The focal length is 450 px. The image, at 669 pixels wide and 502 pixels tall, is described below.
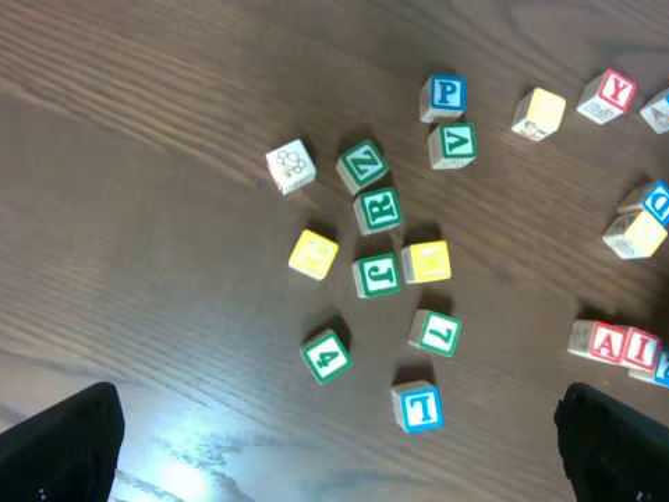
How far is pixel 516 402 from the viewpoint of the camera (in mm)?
387

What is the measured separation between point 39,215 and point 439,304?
13.19 inches

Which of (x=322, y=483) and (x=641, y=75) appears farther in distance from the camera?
(x=641, y=75)

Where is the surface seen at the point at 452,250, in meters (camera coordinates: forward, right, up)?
(0.394, 0.102, 0.001)

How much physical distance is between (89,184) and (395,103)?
26.6cm

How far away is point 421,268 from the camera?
0.359m

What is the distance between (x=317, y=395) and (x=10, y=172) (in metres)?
0.305

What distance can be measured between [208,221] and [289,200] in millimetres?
69

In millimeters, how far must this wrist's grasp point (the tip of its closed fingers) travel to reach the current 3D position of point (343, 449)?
301

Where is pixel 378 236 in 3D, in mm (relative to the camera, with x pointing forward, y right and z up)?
(388, 37, 13)

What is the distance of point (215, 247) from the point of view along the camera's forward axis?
1.220ft

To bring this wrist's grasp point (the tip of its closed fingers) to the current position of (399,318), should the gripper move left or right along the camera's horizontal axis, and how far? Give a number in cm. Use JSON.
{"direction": "right", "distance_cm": 5.5}

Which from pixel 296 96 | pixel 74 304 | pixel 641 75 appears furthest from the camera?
pixel 641 75

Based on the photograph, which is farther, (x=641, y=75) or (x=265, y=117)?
(x=641, y=75)

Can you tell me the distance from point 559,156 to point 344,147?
0.200 metres

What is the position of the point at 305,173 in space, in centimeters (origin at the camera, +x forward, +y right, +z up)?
(35.6, -2.2, 6.1)

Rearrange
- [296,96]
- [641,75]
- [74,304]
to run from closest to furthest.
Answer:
[74,304], [296,96], [641,75]

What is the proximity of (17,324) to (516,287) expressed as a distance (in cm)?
41.0

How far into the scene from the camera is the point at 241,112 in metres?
0.385

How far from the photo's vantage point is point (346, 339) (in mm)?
376

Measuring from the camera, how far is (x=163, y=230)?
0.369m

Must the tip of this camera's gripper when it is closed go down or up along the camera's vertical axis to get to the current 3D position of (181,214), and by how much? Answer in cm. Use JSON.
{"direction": "up", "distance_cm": 6.4}

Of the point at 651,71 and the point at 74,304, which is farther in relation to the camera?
the point at 651,71

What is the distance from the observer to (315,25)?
1.314 feet

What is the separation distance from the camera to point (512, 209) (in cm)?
40.4

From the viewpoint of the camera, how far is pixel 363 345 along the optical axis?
1.238ft

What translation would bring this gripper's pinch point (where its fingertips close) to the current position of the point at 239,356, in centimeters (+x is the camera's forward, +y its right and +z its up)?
(27.0, -7.6, -5.1)
